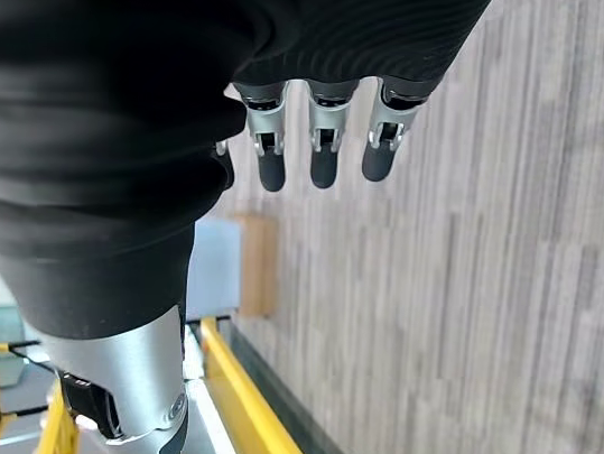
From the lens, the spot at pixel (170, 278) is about 0.072 metres away.
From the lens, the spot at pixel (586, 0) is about 0.488 metres away.
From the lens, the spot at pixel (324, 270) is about 1.081 metres away.
